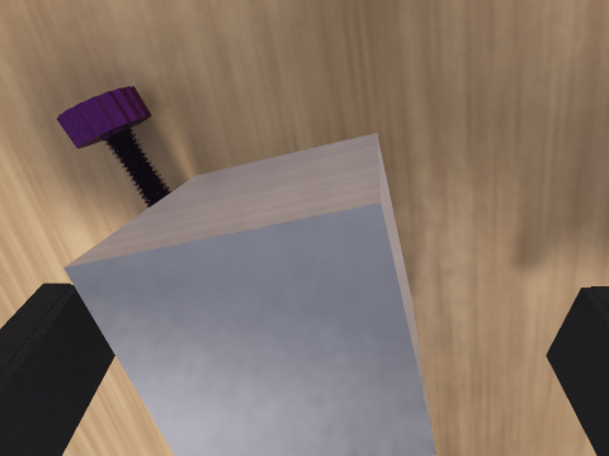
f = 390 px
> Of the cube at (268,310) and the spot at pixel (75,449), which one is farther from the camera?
The spot at pixel (75,449) is deeper.
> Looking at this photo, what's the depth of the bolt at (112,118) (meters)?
It's 0.095 m away.
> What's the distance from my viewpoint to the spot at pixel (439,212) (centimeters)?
The camera is 10.8 cm from the spot at pixel (439,212).
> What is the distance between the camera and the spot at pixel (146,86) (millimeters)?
The camera is 107 mm from the spot at pixel (146,86).
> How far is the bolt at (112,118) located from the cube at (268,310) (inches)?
Best guess: 2.4 in.
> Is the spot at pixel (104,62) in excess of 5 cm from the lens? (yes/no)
yes
